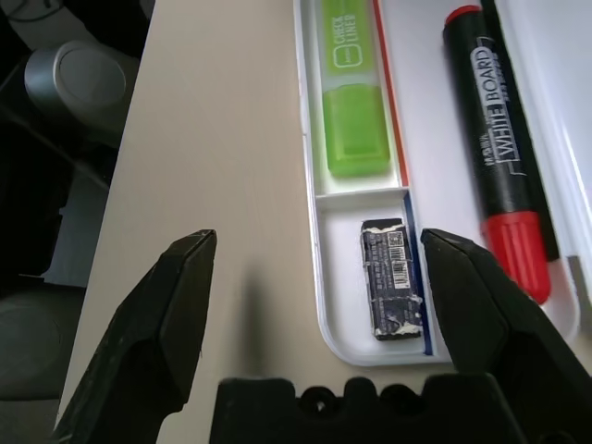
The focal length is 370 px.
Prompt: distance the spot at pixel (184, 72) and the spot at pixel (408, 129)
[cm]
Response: 11.6 cm

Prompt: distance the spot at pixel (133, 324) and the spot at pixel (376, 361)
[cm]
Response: 8.8 cm

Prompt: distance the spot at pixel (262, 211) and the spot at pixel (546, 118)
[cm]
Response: 11.8 cm

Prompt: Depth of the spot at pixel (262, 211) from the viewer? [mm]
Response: 160 mm

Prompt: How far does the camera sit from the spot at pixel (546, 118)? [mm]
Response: 138 mm

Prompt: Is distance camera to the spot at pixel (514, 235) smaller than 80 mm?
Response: no

